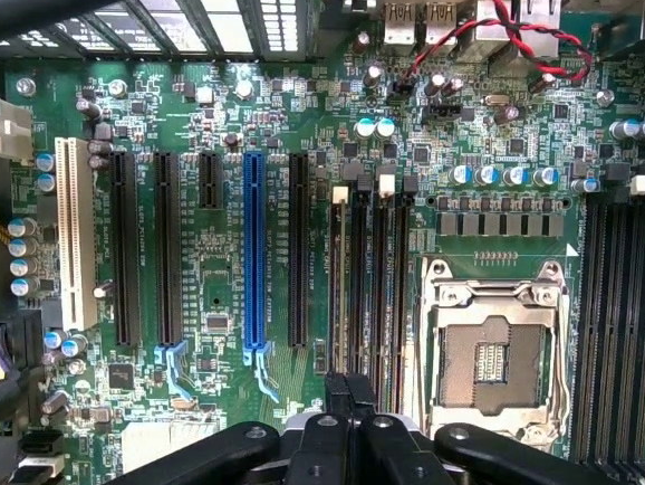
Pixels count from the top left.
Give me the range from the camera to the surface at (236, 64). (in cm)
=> Roughly 20.5 cm from the viewpoint.
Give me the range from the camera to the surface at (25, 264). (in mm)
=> 196 mm.
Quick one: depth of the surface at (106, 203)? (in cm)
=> Around 20.5 cm.
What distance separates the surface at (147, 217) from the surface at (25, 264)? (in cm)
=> Roughly 5.9 cm.
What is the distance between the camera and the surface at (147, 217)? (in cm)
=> It's 20.7 cm away.
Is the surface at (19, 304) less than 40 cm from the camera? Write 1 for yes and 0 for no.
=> 1
